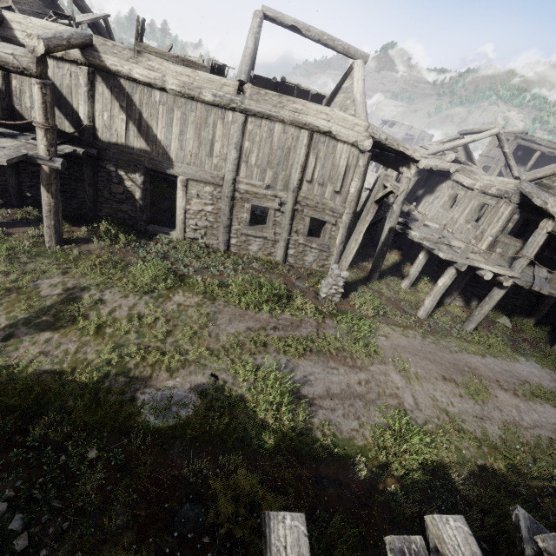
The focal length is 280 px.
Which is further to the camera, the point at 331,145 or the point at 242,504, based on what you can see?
the point at 331,145

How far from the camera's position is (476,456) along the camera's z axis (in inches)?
265

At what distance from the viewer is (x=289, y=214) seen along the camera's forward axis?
36.4 feet

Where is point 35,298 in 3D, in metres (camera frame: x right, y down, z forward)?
(-5.90, 0.50, 6.76)

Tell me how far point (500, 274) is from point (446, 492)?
8.50 meters

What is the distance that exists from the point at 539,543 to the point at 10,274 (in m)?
11.5

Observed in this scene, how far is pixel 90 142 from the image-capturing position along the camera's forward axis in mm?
9375

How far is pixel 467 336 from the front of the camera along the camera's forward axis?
452 inches

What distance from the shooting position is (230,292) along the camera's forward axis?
922cm

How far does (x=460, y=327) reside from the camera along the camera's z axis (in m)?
11.9

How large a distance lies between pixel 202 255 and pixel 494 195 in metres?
13.2

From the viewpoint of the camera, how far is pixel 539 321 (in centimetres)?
1491

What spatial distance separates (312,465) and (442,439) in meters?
3.46

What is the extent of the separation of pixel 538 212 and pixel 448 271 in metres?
5.56

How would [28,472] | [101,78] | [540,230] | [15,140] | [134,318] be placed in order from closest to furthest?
[28,472], [134,318], [15,140], [101,78], [540,230]

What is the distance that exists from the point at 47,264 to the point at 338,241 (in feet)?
32.9

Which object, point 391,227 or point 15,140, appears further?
point 391,227

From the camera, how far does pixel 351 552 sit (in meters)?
4.38

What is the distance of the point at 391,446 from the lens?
239 inches

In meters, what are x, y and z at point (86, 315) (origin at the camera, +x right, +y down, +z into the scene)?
(-4.66, 0.92, 6.76)

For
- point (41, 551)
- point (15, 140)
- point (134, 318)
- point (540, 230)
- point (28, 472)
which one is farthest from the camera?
point (540, 230)

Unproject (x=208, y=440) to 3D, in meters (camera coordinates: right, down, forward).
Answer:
(-1.33, 3.10, 5.29)

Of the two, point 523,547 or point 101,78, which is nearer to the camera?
point 523,547
